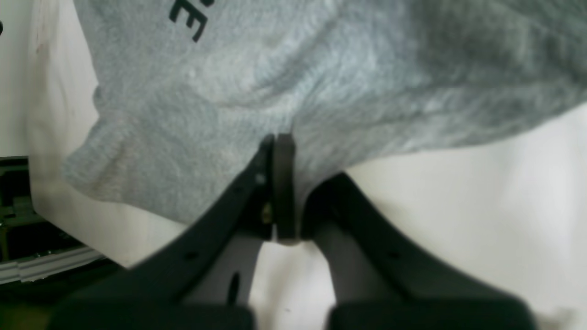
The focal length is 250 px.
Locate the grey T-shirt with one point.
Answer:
(321, 82)

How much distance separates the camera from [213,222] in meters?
0.068

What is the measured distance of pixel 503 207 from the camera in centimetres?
11.3

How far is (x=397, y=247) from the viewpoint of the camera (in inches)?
2.38

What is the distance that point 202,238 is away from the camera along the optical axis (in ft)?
0.205

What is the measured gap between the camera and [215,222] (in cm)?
6.9

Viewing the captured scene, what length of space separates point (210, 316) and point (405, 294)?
36 millimetres

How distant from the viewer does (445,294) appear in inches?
1.89

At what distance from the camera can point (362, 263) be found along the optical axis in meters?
0.061

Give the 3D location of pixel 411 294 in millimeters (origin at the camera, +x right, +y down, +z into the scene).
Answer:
(22, 25, 48)

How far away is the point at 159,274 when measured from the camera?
0.169 feet

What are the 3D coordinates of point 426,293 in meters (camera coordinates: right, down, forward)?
(0.025, 0.025, 0.048)
